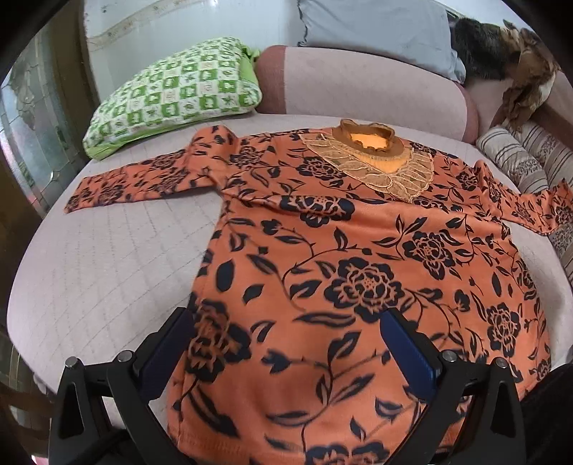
How far from the camera would you say point column 205, row 283 is? (Unit: inches) Tell me briefly.
=> Depth: 7.5 inches.
Please tell me the depth of point column 334, row 278 as seen from the camera. (Unit: inches) Tell me briefly.
=> Around 7.8 inches.
I'd like to know which is nearer the camera: point column 339, row 415 or point column 262, row 323. Answer in a sentence.
=> That's point column 339, row 415.
From the camera's point of view, which is nearer: point column 327, row 248 or point column 395, row 378? Answer in a sentence.
=> It looks like point column 395, row 378 is nearer.
